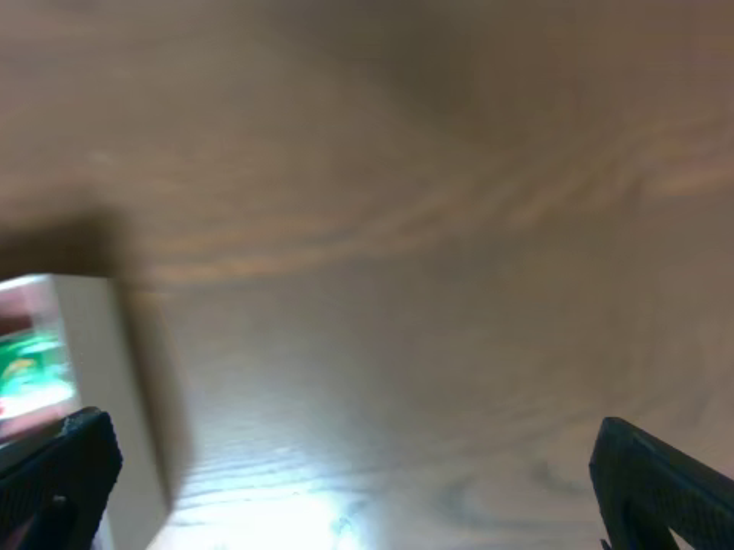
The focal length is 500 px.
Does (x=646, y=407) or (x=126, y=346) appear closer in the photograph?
(x=126, y=346)

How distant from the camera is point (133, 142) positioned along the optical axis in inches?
15.12

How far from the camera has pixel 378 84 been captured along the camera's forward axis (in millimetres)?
396

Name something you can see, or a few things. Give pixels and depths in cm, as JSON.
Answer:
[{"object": "box", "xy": [92, 344], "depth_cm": 31.7}]

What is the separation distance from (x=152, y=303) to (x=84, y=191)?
0.341 ft

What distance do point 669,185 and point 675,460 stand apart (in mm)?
394

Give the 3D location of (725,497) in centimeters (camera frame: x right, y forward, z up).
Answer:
(4.6, 6.6, -2.9)

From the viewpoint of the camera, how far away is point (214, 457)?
1.234ft

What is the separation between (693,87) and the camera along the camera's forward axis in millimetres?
408

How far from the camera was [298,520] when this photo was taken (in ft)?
1.237

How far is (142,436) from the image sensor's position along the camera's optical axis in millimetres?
358

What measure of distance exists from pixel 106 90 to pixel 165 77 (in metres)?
0.049

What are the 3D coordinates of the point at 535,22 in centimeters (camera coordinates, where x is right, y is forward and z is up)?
(13.7, 40.4, 20.5)

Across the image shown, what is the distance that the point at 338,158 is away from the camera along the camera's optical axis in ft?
1.285

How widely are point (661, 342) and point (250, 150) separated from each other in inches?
14.10

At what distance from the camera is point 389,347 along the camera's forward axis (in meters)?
0.387

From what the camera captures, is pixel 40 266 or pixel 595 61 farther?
pixel 595 61
